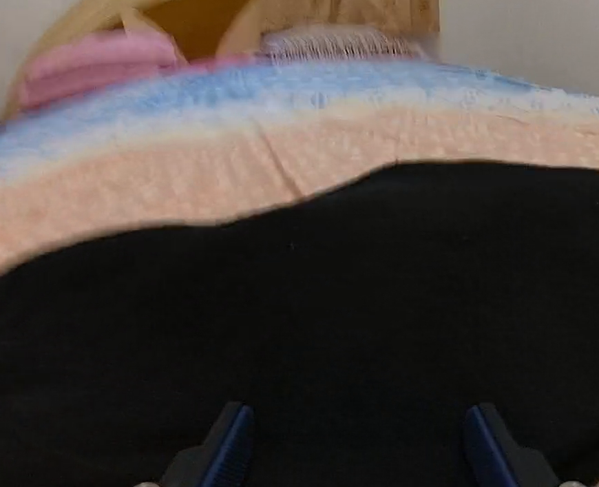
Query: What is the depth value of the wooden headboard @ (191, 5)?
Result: approx. 156 centimeters
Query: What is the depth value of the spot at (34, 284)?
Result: approx. 15 centimeters
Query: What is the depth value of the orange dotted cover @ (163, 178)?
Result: approx. 33 centimeters
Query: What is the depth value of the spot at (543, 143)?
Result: approx. 32 centimeters
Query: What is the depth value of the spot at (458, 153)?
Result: approx. 29 centimeters
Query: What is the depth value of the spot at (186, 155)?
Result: approx. 38 centimeters
